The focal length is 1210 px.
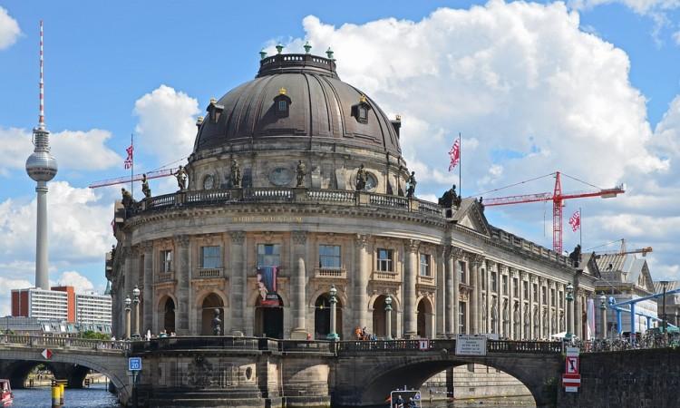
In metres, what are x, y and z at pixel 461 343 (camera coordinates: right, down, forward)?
(7.96, 9.15, 79.25)

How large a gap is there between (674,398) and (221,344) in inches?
1273

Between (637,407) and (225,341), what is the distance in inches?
1121

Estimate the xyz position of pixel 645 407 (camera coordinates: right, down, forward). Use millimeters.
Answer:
(14805, 9877, 58500)

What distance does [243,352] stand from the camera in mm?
77438

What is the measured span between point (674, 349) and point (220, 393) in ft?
104

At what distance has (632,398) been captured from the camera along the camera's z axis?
199ft

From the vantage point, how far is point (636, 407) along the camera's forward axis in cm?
5988

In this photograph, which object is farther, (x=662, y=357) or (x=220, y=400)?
(x=220, y=400)

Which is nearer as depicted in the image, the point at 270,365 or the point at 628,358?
the point at 628,358

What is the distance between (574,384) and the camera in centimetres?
7200

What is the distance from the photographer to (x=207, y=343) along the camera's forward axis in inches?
3046

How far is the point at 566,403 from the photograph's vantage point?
238ft

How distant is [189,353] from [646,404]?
101 ft

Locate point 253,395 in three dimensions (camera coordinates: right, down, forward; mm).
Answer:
(-5557, 12308, 77375)

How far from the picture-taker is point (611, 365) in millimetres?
64688

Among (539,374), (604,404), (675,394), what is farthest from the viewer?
(539,374)

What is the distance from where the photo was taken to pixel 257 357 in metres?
78.5

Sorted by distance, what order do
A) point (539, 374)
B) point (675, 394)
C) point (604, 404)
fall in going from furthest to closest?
point (539, 374) > point (604, 404) > point (675, 394)

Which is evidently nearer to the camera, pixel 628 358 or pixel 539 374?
pixel 628 358

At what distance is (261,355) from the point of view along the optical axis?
7869 centimetres

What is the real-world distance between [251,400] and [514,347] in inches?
686

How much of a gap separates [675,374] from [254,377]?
31.7m
